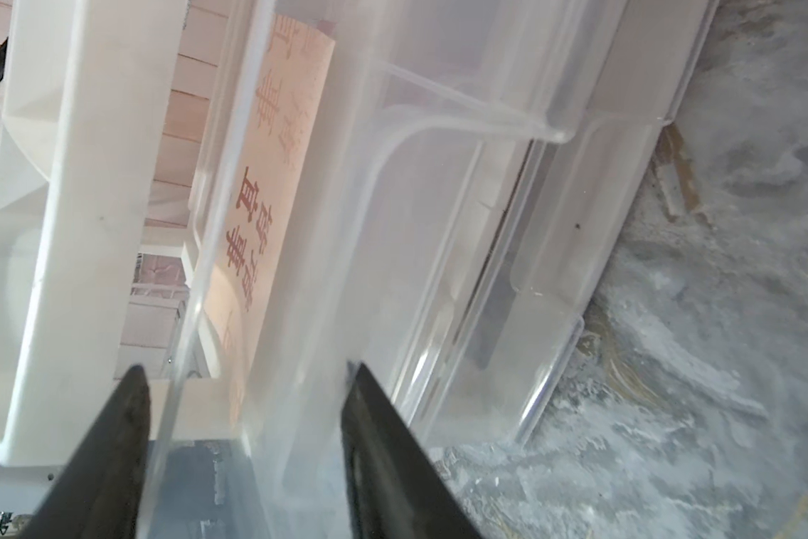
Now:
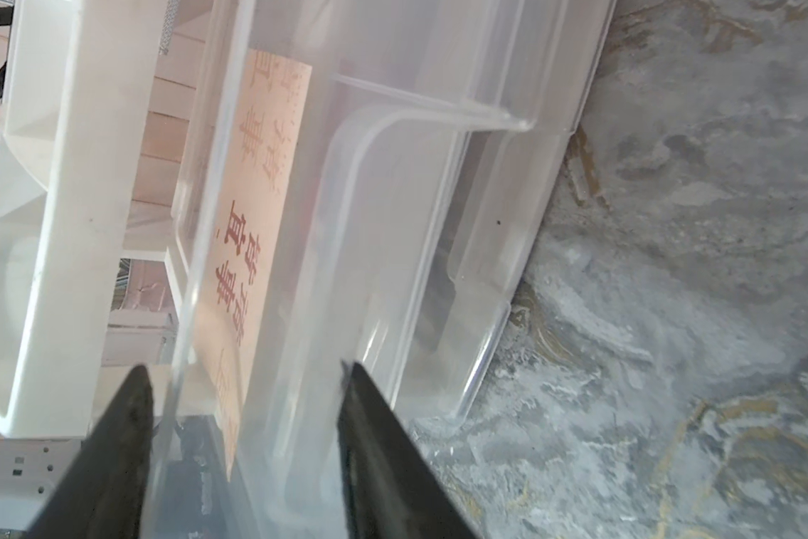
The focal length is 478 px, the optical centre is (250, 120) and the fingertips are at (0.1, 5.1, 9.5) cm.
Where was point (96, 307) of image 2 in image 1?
[106, 316]
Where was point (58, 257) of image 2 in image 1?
[61, 261]
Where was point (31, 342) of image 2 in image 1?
[30, 357]
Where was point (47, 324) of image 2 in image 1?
[48, 336]
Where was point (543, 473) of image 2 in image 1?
[612, 525]
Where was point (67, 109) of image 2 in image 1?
[73, 84]
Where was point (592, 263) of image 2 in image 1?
[686, 291]
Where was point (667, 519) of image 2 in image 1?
out of view
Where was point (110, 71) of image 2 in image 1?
[124, 36]
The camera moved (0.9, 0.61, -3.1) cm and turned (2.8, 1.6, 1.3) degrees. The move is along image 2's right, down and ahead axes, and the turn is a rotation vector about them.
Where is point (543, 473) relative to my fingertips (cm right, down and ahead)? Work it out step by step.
In image 1: (612, 525)
Lens distortion: small
With the camera's turn undone = (612, 525) rotated by (-2.8, -1.6, -1.3) degrees = (616, 549)
Disparity in y = 549 - 473 = 76 px
Pixels from centre = 549 - 120 = 429 px
Depth = (focal length × move down - pixels from centre × move ahead) / disparity = (478 × 0.61 - 429 × (-3.1)) / 76 = (291.58 - (-1329.9)) / 76 = 1621.48 / 76 = 21.3 cm
Right of the camera ≈ 13.1 cm
Down from the camera ≈ 14.7 cm
Offset = (right, down, depth) - fingertips = (13.1, 14.7, 21.3) - (0.1, 5.1, 9.5) = (13.0, 9.6, 11.8) cm
Between the fingers? no
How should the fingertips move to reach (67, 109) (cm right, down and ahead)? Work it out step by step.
In image 1: (73, 84)
Lens distortion: small
With the camera's turn undone = (73, 84) rotated by (-2.8, -1.6, -1.3) degrees = (58, 111)
Disparity in x = 58 - 67 = -9 px, too small to triangulate
Depth ≈ 16.6 cm
Right of the camera = (x - centre x) × depth / focal length = (67 - 250) × 16.6 / 478 = -6.4 cm
Down from the camera = (y - centre y) × depth / focal length = (109 - 120) × 16.6 / 478 = -0.4 cm
Offset = (right, down, depth) - fingertips = (-6.4, -0.4, 16.6) - (0.1, 5.1, 9.5) = (-6.5, -5.5, 7.1) cm
Between the fingers? no
